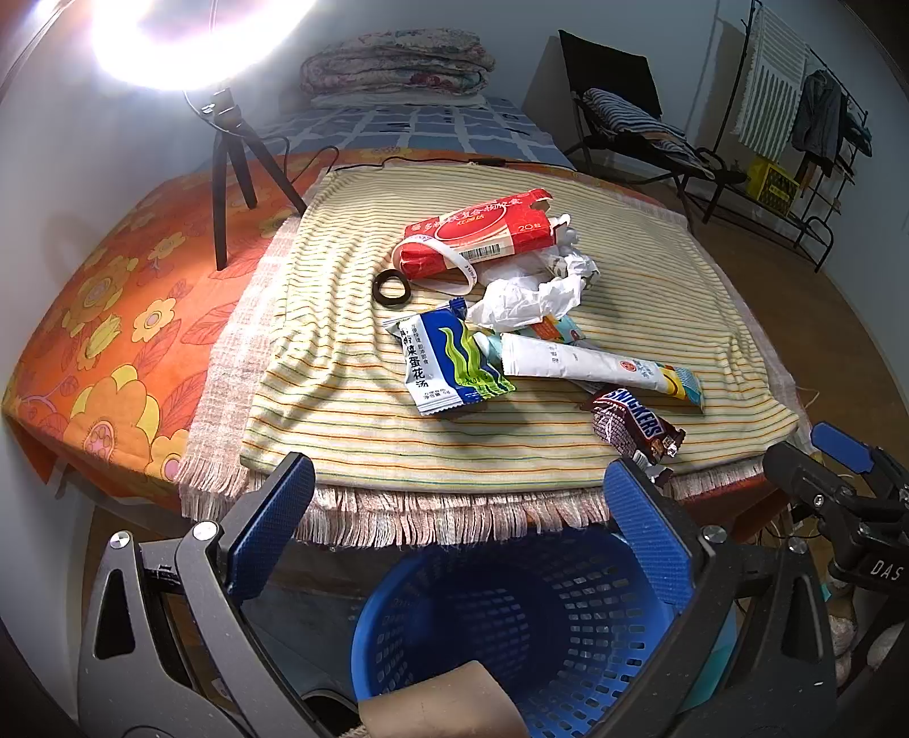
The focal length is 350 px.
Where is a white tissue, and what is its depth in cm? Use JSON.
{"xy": [509, 306], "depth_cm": 25.0}
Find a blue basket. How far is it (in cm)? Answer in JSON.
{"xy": [563, 616], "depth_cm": 33.0}
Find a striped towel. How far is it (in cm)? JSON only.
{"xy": [333, 398], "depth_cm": 22.8}
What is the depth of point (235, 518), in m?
0.069
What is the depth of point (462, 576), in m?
0.395
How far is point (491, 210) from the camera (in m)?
0.303
